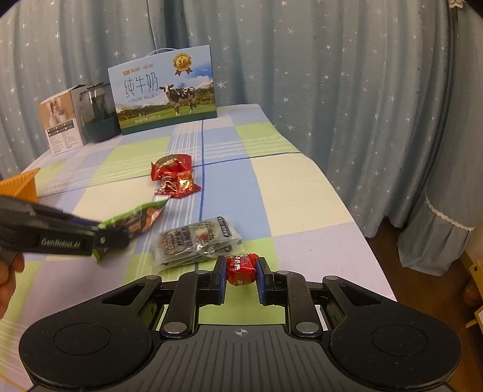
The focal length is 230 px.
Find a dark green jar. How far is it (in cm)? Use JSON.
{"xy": [98, 115], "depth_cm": 49.1}
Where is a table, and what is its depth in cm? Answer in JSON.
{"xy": [287, 187], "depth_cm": 29.4}
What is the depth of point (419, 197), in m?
0.966
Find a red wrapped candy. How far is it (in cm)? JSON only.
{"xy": [241, 268], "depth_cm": 13.2}
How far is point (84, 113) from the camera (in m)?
0.474
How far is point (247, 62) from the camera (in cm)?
63.6
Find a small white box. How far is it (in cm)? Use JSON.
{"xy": [62, 124], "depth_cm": 47.8}
